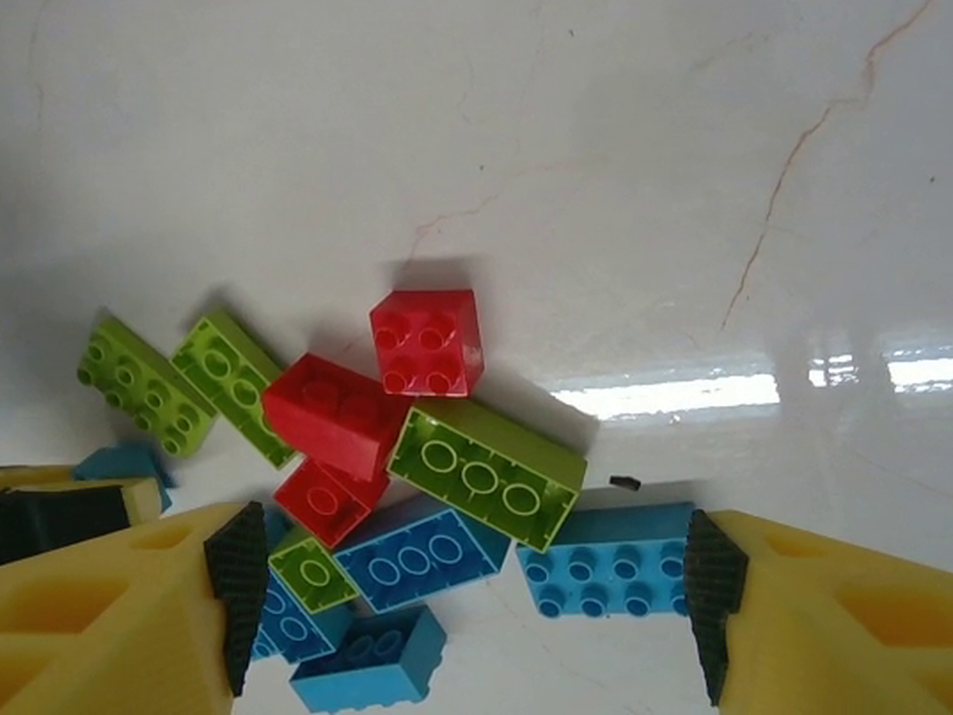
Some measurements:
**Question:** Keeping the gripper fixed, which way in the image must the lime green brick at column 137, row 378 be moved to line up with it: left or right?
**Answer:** right

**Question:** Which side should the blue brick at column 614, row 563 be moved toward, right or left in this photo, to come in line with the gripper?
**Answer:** left

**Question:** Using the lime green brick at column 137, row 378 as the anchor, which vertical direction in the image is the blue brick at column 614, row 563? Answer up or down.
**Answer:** down

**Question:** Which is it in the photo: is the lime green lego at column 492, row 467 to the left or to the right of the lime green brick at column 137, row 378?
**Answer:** right

